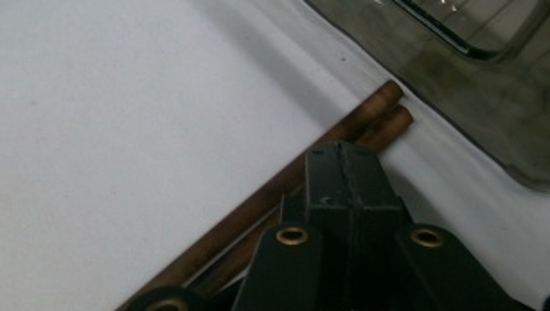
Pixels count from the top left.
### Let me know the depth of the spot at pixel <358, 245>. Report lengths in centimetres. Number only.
7.1

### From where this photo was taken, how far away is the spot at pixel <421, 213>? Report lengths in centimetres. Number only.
10.8

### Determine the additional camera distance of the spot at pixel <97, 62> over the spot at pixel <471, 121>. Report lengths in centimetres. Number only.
3.3

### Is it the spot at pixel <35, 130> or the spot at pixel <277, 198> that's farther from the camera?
spot at pixel <35, 130>

